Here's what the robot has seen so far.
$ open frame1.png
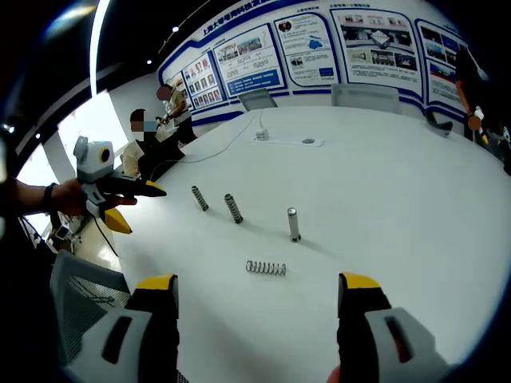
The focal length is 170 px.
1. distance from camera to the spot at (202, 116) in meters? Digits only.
3.284
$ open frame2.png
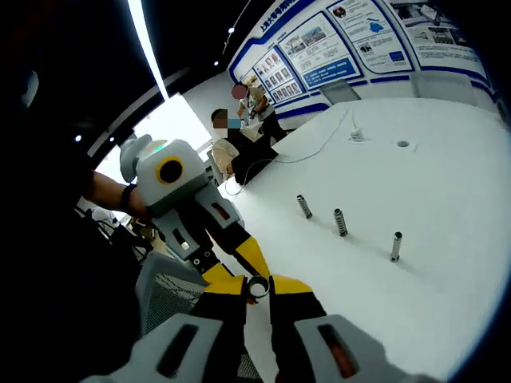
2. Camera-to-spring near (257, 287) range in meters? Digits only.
0.106
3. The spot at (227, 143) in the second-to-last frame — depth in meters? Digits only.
0.657
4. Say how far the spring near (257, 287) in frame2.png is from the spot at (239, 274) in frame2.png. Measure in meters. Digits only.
0.246
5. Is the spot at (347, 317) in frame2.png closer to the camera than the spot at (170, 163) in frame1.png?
Yes.
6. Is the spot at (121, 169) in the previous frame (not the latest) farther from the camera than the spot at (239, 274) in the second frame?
Yes.
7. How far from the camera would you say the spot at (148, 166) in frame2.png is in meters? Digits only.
0.122
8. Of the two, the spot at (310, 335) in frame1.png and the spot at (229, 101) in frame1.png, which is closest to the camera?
spot at (310, 335) in frame1.png
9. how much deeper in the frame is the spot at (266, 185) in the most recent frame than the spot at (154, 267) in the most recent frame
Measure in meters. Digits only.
0.312
